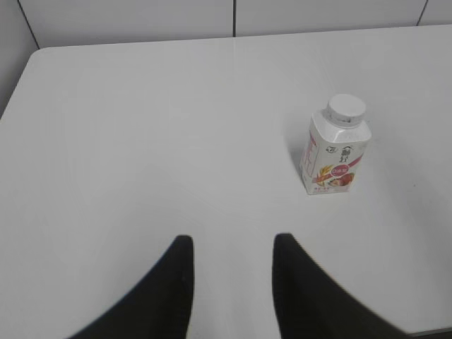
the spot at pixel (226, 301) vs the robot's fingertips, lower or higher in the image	lower
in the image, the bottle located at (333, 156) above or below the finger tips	above
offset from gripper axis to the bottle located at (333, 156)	11 cm to the right, 5 cm down
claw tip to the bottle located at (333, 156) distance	27 cm
